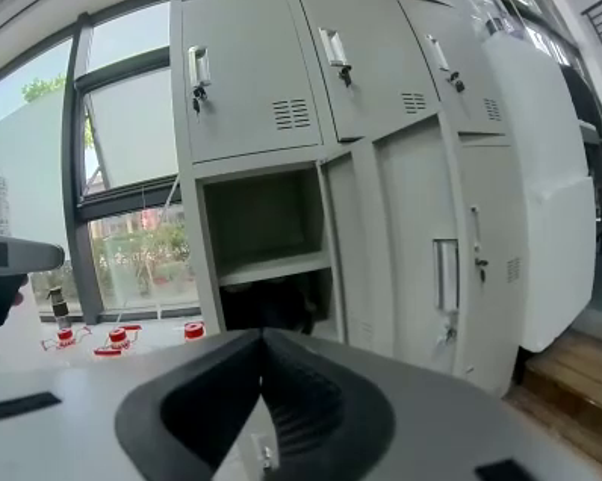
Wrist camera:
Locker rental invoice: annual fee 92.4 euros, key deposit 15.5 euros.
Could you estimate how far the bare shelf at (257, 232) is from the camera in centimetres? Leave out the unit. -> 80.8
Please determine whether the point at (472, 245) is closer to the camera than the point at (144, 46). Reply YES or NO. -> YES
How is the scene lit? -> By daylight through the windows
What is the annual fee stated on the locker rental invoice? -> 92.4 euros
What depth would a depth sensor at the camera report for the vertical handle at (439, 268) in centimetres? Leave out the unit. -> 27.3
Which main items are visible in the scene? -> Lockers, keys, windows, red-capped containers, gripper jaws
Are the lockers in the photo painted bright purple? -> No, the lockers are a pale grey.
